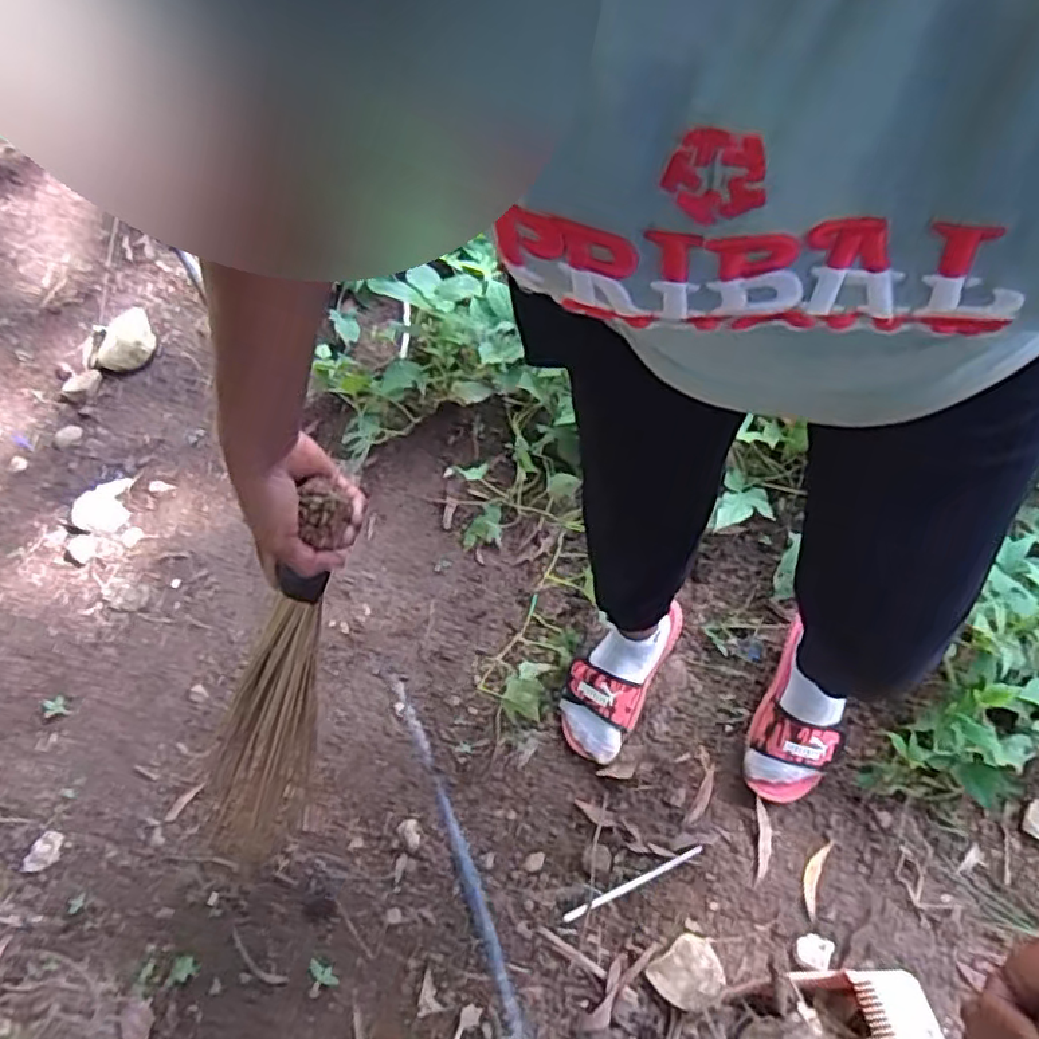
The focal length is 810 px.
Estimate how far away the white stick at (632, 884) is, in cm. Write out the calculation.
Edges: (562, 920), (703, 849)
Actual size ≈ 20.5 cm
Size in pixels = √((703 - 562)² + (920 - 849)²) = 158 px
Depth = focal length · actual size / size in pixels = 810 · 20.5 / 158 = 105.1 cm
